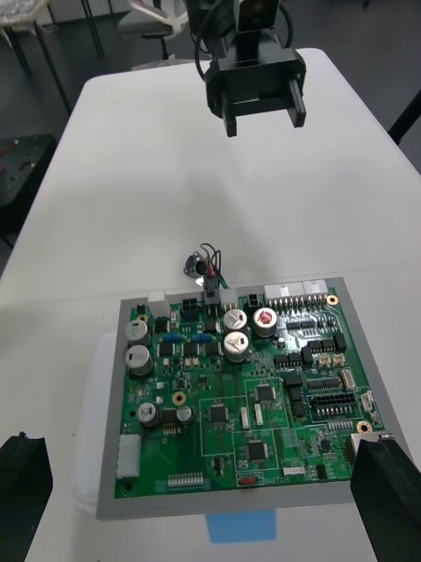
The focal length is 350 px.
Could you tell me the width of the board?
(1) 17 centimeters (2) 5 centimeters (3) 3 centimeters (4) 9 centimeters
(1)

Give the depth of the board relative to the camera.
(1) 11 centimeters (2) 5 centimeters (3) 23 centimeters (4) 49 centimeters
(3)

